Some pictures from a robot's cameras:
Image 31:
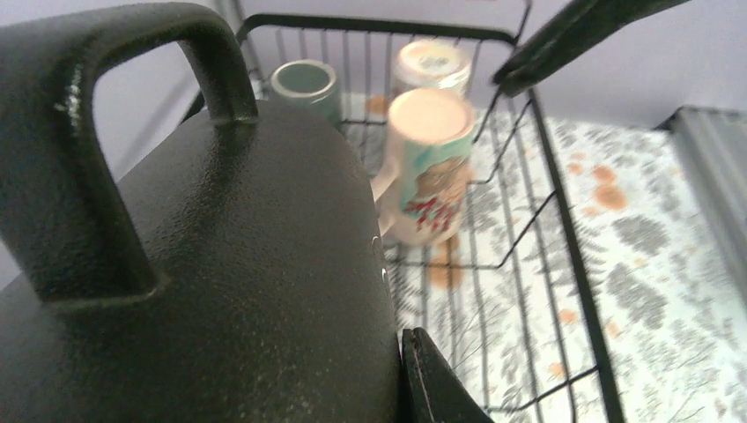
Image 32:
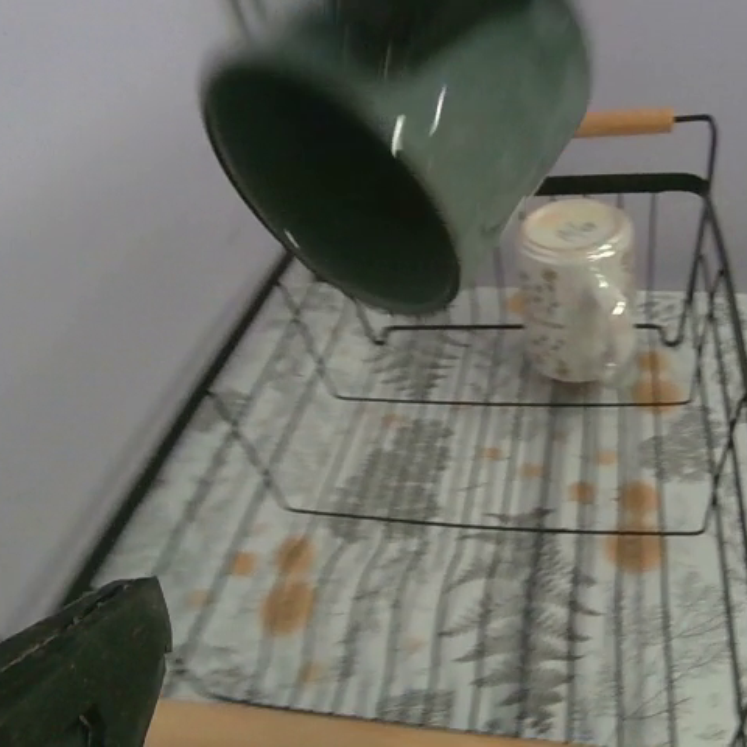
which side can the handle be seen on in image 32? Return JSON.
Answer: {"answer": "right"}
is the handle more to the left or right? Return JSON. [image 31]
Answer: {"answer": "left"}
